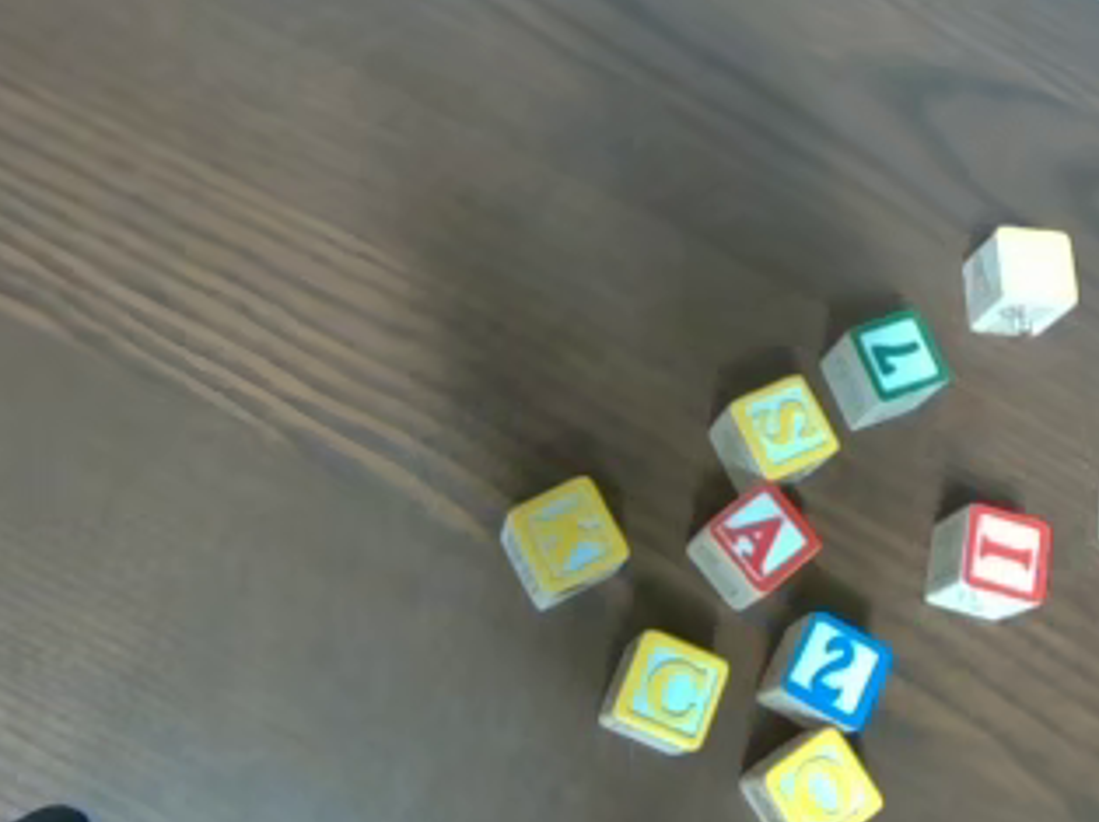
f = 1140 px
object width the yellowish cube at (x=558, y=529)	3.3 cm
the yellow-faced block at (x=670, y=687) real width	3.2 cm
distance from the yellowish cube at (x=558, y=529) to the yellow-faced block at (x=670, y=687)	6.1 cm
